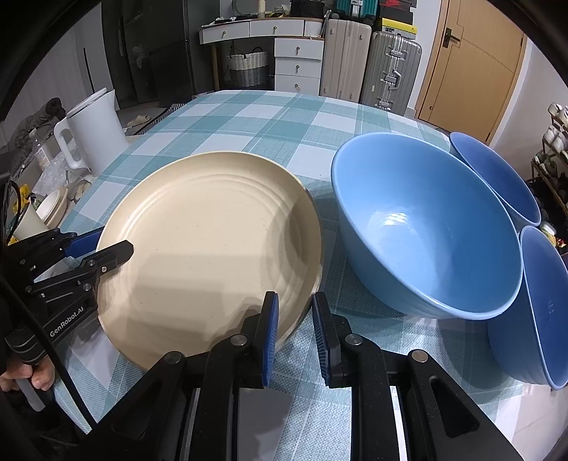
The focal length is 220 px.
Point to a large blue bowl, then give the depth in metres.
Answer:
(426, 227), 0.209 metres

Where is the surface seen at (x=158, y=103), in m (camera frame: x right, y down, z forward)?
(-1.582, -1.640, 1.755)

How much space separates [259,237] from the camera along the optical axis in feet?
0.60

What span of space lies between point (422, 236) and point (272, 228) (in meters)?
0.16

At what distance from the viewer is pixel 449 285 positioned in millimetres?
172

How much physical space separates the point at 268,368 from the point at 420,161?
0.23 m

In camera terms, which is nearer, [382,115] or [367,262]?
[367,262]

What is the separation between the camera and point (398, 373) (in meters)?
0.06

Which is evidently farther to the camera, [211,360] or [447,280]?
[447,280]

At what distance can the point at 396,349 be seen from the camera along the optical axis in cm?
15.7

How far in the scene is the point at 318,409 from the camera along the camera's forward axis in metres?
0.13

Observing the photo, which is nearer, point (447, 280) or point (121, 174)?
point (447, 280)

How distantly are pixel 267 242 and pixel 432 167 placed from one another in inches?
7.29

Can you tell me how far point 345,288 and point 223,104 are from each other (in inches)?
19.81

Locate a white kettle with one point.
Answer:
[96, 131]

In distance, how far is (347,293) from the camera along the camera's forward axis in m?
0.18

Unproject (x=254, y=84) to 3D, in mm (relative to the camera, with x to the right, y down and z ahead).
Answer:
(-358, -1437, 1549)

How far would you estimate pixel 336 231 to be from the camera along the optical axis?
0.22m

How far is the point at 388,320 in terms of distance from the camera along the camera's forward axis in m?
0.17
